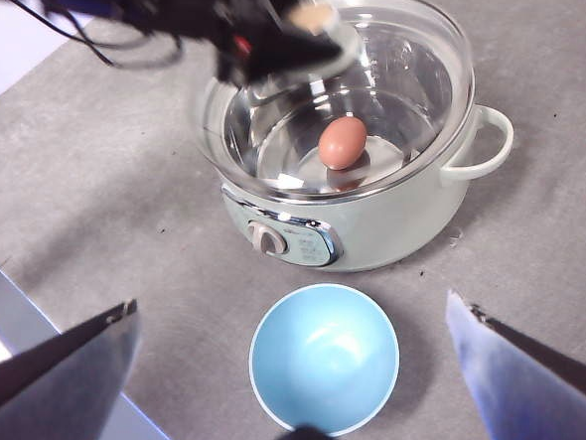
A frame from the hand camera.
Input: Along the optical axis, what's the offset from the steamer at [401, 213] to the brown egg at [342, 142]?
Output: Estimated 7.4 cm.
Input: Along the optical axis, what's the offset from the spot at [501, 434] to the lid at [233, 108]?
Output: Estimated 34.0 cm.
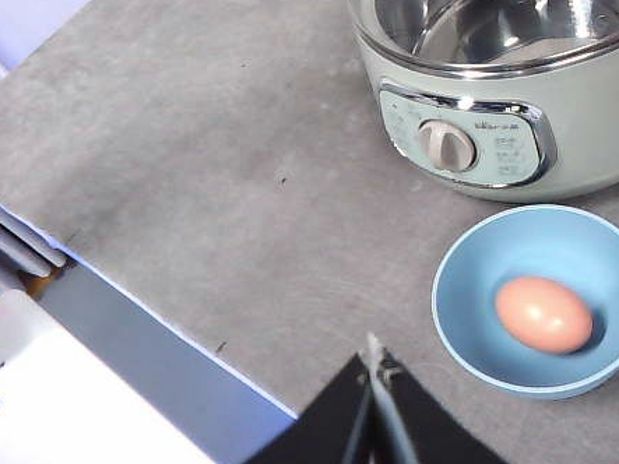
Input: Along the optical axis, what's the offset from the spot at [534, 446] to the spot at [252, 59]?
Output: Estimated 32.0 cm.
Input: Along the optical axis, what's the offset from the blue bowl at [492, 257] to the spot at [111, 172]?
Output: Estimated 25.4 cm.
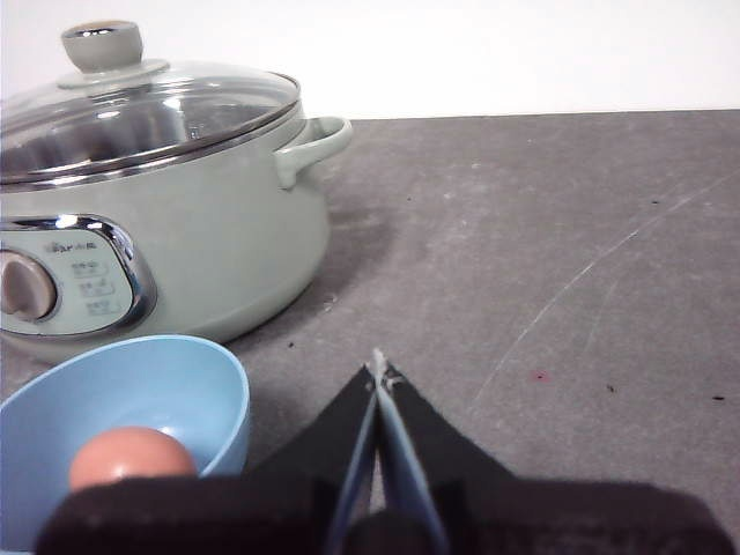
Input: Along the optical axis, what's the offset from the brownish egg at [131, 457] to the spot at [75, 311]?
Output: Estimated 5.2 cm.
Input: Along the optical axis, what's the offset from the spot at [281, 272] to the spot at [516, 198]?
Output: Estimated 16.8 cm.
